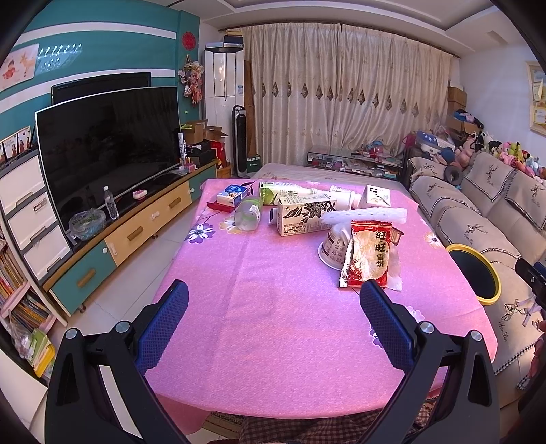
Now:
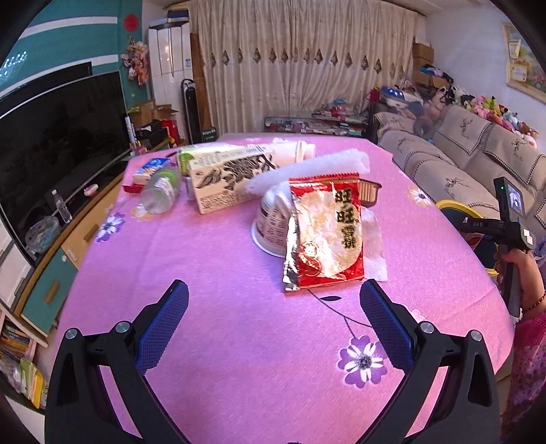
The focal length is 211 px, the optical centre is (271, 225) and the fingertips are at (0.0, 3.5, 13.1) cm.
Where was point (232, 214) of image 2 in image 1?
[304, 239]
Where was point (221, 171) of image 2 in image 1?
[302, 209]
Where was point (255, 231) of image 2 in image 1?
[321, 252]
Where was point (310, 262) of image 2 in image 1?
[356, 271]
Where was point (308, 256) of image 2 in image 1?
[355, 267]
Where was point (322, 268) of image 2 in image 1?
[362, 276]
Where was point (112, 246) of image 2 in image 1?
[207, 248]
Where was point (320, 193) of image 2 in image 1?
[368, 232]
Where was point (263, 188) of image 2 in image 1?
[331, 224]
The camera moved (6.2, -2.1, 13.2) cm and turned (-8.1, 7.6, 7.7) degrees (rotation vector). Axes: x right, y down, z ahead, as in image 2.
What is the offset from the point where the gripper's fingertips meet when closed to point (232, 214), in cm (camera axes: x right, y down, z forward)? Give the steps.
In image 1: (304, 239)
Lens distortion: small
Corrected for the turn = (304, 239) rotated by (8.1, -7.6, -7.7) degrees = (275, 207)
Parallax in x = 275 − 232 = 43 px
Pixels from centre = 275 − 271 = 4 px
Depth = (focal length × move right − pixels from centre × move ahead) / parallax = (211 × 6.2 − 4 × 13.2) / 43 = (1308.2 − 52.8) / 43 = 1255.4 / 43 = 29.2 cm
Right of the camera = (x − centre x) × depth / focal length = (232 − 271) × 29.2 / 211 = -5.4 cm
Down from the camera = (y − centre y) × depth / focal length = (214 − 225) × 29.2 / 211 = -1.5 cm
Offset = (right, down, depth) − fingertips = (-5.4, -1.5, 29.2) − (0.0, 3.5, 13.1) = (-5.4, -5.0, 16.1) cm
Would closing now pinch that exact spot? no
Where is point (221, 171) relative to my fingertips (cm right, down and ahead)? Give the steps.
In image 1: (302, 209)
Lens distortion: small
Corrected for the turn = (302, 209) rotated by (8.1, -7.6, -7.7) degrees = (270, 177)
Parallax in x = 270 − 221 = 49 px
Pixels from centre = 270 − 271 = -1 px
Depth = (focal length × move right − pixels from centre × move ahead) / parallax = (211 × 6.2 − (-1) × 13.2) / 49 = (1308.2 − (-13.2)) / 49 = 1321.4 / 49 = 27.0 cm
Right of the camera ≈ -6.6 cm
Down from the camera ≈ -7.2 cm
Offset = (right, down, depth) − fingertips = (-6.6, -7.2, 27.0) − (0.0, 3.5, 13.1) = (-6.6, -10.7, 13.9) cm
Would closing now pinch that exact spot? no
